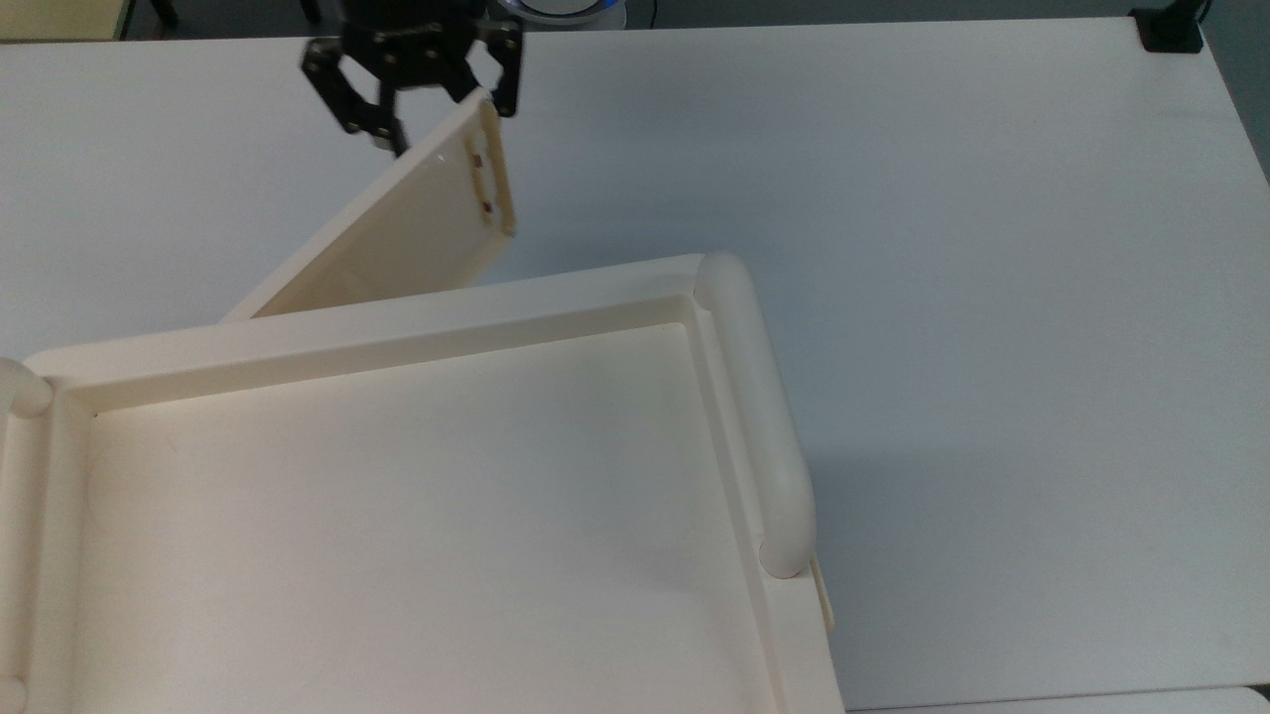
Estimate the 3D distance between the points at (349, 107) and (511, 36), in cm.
11.8
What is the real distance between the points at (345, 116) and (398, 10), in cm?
10.2
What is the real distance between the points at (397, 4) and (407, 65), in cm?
5.9
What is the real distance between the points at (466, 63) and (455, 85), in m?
0.029
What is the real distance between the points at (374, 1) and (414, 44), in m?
0.049
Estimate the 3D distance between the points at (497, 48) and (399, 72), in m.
0.064
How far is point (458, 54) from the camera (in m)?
0.552
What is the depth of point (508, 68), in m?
0.561
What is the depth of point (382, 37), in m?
0.540
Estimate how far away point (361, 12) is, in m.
0.504
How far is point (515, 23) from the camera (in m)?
0.555
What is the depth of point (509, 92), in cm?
57.4
